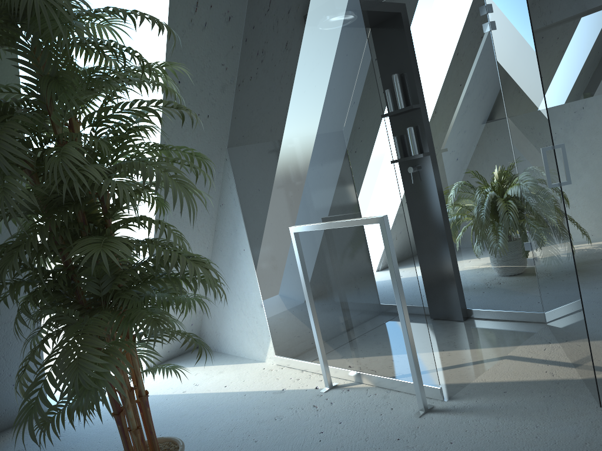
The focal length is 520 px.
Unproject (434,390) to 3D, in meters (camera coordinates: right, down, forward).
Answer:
(0.59, 0.73, 2.30)

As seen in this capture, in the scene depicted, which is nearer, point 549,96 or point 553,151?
point 553,151

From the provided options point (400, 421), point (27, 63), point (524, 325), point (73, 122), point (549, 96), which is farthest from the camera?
point (549, 96)

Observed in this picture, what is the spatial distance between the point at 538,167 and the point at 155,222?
1.60 metres

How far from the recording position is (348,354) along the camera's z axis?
8.86 feet

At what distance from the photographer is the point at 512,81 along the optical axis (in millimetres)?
2424

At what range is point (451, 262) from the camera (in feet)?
10.6

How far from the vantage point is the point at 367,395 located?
98.8 inches

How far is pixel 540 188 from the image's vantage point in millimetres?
2276

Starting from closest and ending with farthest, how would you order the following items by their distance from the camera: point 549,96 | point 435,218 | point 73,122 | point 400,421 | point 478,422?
point 73,122
point 478,422
point 400,421
point 435,218
point 549,96

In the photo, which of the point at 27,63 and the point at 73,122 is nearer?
the point at 27,63

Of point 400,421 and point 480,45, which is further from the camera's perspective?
point 480,45

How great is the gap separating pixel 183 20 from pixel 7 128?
135 cm

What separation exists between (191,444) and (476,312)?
6.11ft

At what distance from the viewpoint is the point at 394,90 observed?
3.27 meters

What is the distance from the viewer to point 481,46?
2841 millimetres

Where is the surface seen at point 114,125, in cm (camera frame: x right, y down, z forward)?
(-65, -35, 183)

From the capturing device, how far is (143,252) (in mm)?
1538

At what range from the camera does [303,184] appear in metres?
2.66

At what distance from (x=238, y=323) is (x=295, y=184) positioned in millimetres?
1216

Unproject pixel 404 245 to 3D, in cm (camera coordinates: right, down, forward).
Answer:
(45, 9, 226)

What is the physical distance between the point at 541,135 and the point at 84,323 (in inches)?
70.7

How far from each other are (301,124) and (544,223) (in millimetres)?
1218
